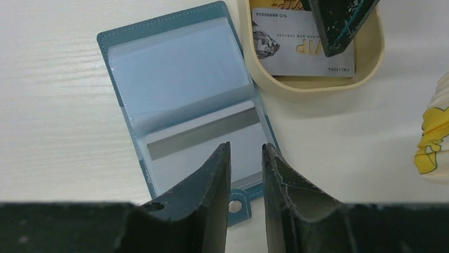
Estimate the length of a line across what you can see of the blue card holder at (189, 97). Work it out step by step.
Real size ≈ 10.1 cm
Edge pixels: (132, 140), (259, 96)
Size in the image = √((259 - 132)² + (140 - 96)²) = 134 px
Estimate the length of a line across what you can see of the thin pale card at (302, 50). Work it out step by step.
Real size ≈ 5.4 cm
Edge pixels: (302, 75), (303, 10)
Size in the image = √((303 - 302)² + (75 - 10)²) = 65 px
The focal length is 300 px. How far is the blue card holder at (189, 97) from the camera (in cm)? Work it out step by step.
Depth = focal length · real size / size in the image = 300 · 10.1 / 134 = 22.6 cm
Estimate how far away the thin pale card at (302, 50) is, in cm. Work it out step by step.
Depth = focal length · real size / size in the image = 300 · 5.4 / 65 = 24.9 cm
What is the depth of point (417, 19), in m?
0.280
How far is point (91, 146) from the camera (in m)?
0.222
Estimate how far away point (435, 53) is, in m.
0.278
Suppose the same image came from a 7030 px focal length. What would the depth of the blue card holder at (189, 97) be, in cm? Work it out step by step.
Depth = focal length · real size / size in the image = 7030 · 10.1 / 134 = 529.9 cm
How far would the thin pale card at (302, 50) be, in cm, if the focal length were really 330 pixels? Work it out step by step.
Depth = focal length · real size / size in the image = 330 · 5.4 / 65 = 27.4 cm
